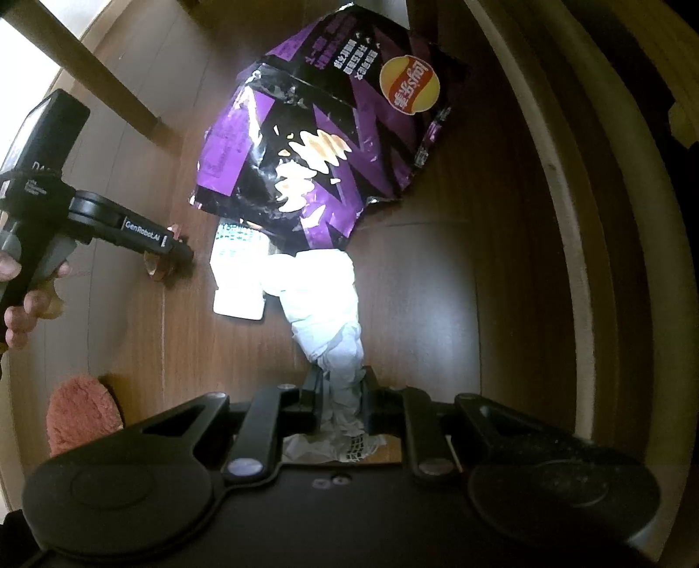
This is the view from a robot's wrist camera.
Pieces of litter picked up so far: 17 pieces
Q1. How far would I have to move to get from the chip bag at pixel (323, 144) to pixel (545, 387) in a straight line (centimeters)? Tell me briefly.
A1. Estimated: 26.2 centimetres.

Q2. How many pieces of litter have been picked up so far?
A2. 17 pieces.

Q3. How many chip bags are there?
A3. One chip bag.

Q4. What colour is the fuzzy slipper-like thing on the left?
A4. It is a reddish orange.

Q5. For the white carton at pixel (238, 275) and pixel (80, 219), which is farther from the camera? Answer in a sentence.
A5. The white carton at pixel (238, 275) is farther.

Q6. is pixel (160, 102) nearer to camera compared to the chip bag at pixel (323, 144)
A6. Nope.

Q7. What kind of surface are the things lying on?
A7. They are lying on a brown wooden floor.

